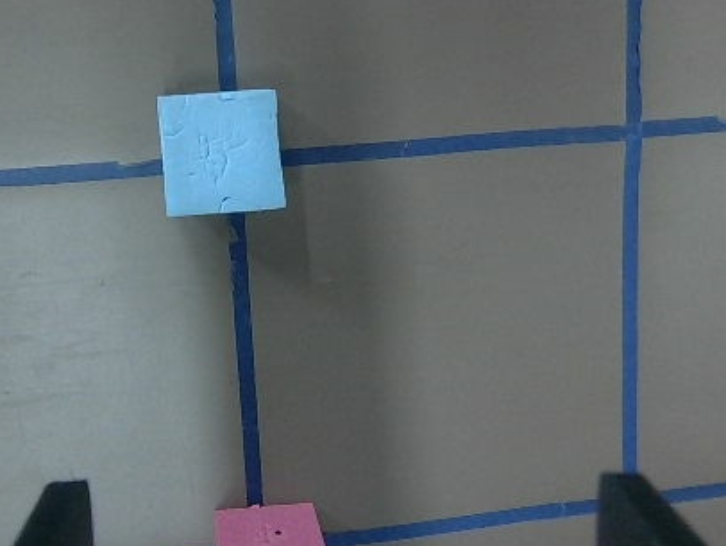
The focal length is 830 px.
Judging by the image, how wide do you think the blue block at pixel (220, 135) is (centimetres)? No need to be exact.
Approximately 6 cm.
